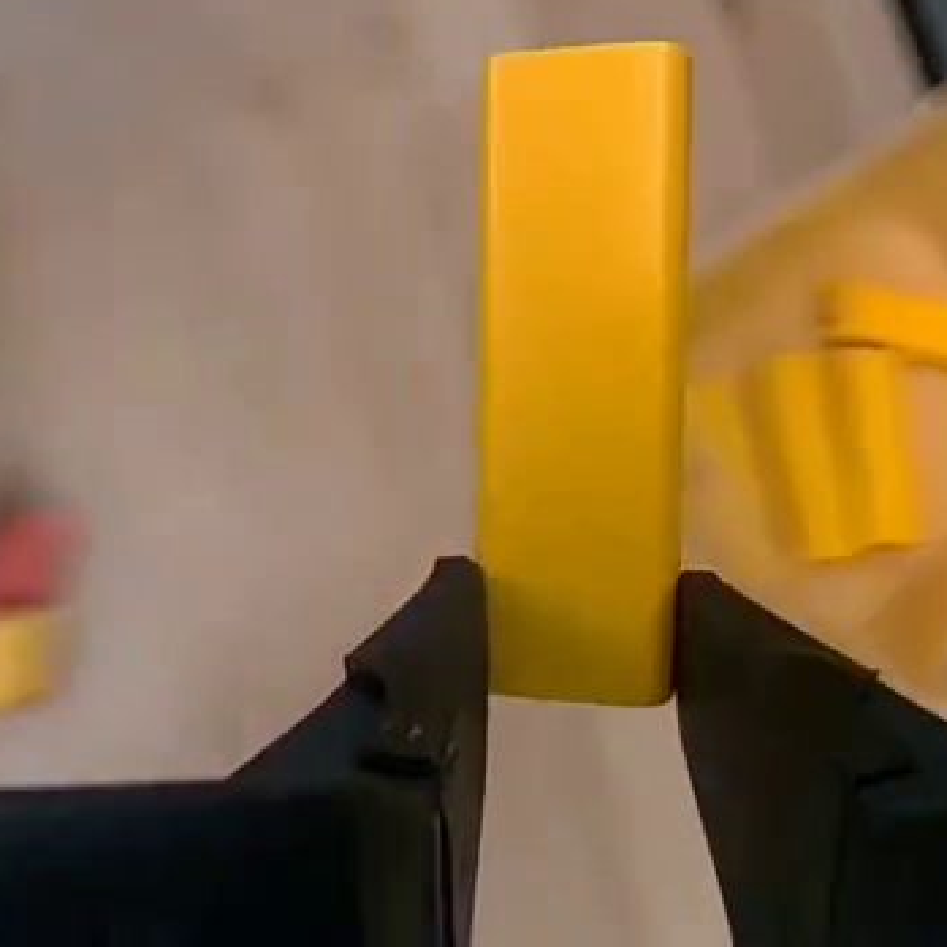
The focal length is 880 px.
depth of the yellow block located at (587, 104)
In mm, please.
95 millimeters
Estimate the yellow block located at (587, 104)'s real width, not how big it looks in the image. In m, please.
0.022 meters
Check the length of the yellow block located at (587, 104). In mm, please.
72 millimeters
